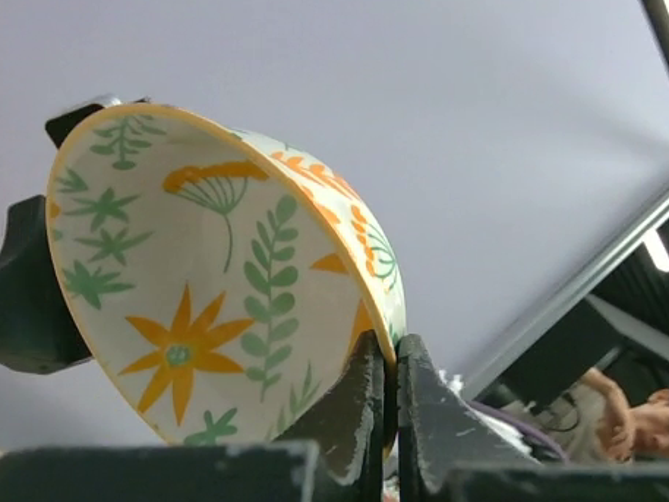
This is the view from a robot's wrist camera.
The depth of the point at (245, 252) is 188 mm.
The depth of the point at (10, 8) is 582 mm.
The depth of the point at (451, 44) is 738 mm.
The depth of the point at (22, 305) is 290 mm.
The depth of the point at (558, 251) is 908 mm.
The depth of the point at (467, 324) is 886 mm.
